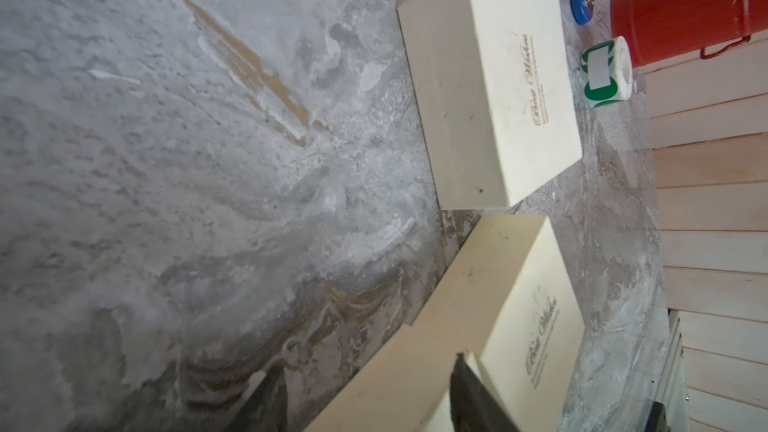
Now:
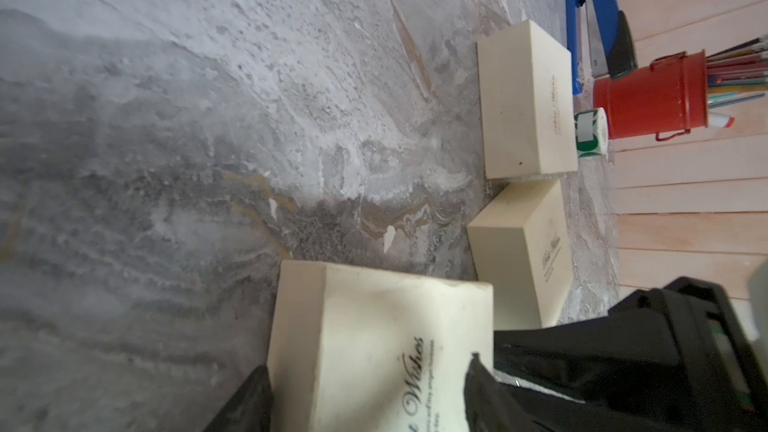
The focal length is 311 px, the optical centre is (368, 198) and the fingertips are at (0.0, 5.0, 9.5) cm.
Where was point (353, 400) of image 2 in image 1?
out of view
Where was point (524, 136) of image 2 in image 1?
[480, 150]
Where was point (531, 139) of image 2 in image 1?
[490, 155]
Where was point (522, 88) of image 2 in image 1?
[467, 78]
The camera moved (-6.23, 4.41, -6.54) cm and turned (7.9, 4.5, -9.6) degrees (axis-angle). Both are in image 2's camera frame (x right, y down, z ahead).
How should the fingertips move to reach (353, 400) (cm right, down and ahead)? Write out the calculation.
Match in image 1: out of view, so can't triangulate
Depth ≈ 8.8 cm
Right of the camera ≈ -0.4 cm
Down from the camera ≈ 5.3 cm
From the fingertips = (right, down, depth) - fingertips = (-0.4, 5.3, 8.8) - (0.0, 5.0, 9.5) = (-0.4, 0.3, -0.7) cm
Is that point where the fingertips would close? yes
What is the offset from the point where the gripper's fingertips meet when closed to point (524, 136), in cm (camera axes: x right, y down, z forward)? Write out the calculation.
Match in image 1: (480, 150)
Lens distortion: small
With the camera's turn undone = (480, 150) rotated by (-7.9, -4.5, 9.6) degrees = (455, 210)
Shift in y = 210 - 136 = 74 px
Pixels from centre = 210 - 198 = 12 px
Depth = (focal length * move down - pixels from centre * move ahead) / shift = (311 * 4.41 - 12 * (-6.54)) / 74 = (1371.51 - (-78.48)) / 74 = 1449.99 / 74 = 19.6 cm
Right of the camera ≈ 9.8 cm
Down from the camera ≈ -3.7 cm
From the fingertips = (right, down, depth) - fingertips = (9.8, -3.7, 19.6) - (0.0, 5.0, 9.5) = (9.8, -8.7, 10.1) cm
Is that point where the fingertips would close? no
